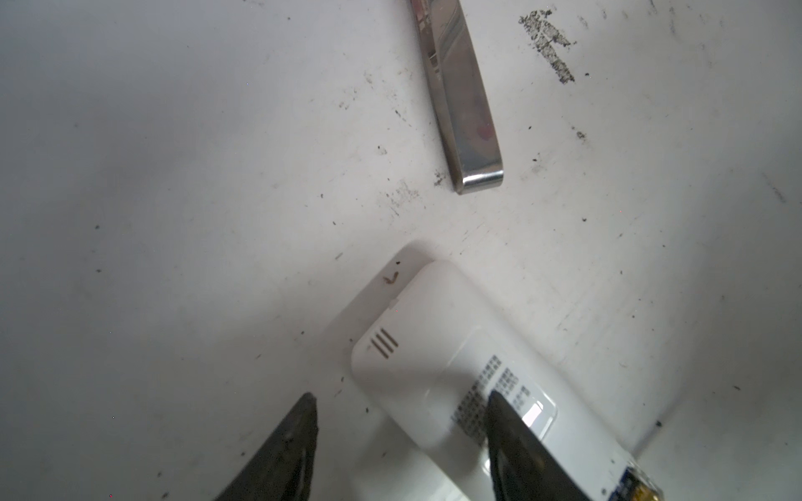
- Relative to the gripper's current aim, how far over and up or down is the flat shiny metal blade near (464,109)?
- right: 3.0 cm / up: 8.2 cm
- Is the flat shiny metal blade near (464,109) beyond where the jaws end up after a 3 cm advance along their pointing direction?
- yes
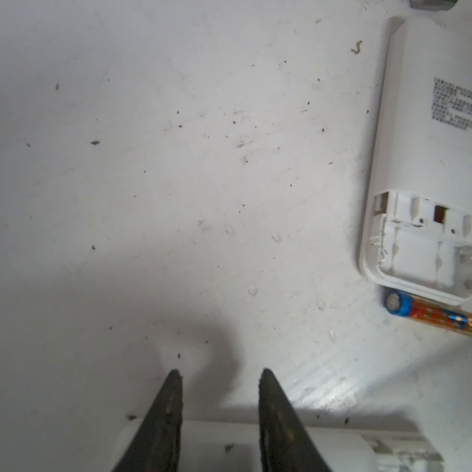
- Relative to the gripper's current aim, how far over and up or down is the white remote control?
- right: 0.5 cm / down: 1.9 cm
- Is the orange-blue battery beyond where the jaws end up after a 1 cm advance along their pointing direction?
- yes
